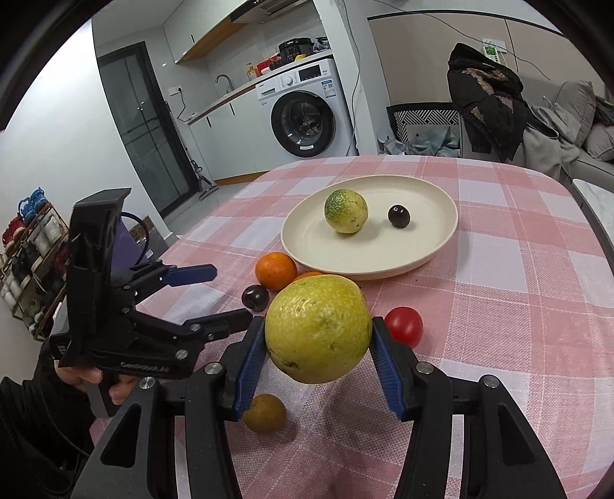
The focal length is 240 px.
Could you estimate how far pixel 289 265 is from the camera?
220 millimetres

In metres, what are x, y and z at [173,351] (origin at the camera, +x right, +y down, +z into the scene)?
(-0.089, 0.053, 0.117)

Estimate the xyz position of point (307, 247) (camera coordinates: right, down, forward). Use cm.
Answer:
(-1.2, -2.0, 26.8)

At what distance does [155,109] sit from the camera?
61.36 inches

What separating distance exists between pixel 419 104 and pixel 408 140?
1.007ft

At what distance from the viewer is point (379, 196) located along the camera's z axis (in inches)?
11.89

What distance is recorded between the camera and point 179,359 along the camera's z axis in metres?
0.114

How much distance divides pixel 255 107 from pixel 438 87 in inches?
53.15

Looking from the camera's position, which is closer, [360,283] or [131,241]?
[360,283]

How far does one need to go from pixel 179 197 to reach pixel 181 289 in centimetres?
232.1

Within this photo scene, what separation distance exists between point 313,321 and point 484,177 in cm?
35.8

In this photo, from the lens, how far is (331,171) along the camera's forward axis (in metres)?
0.455

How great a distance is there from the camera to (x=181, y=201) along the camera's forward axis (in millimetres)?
2122

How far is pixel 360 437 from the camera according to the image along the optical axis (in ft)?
0.363

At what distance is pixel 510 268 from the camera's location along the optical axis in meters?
0.158

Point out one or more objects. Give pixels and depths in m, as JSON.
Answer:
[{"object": "small yellow-brown fruit", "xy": [265, 413], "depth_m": 0.113}, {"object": "large yellow citrus", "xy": [319, 328], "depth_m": 0.087}]

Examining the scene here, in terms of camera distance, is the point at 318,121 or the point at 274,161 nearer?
the point at 318,121

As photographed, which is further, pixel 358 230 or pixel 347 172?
pixel 347 172
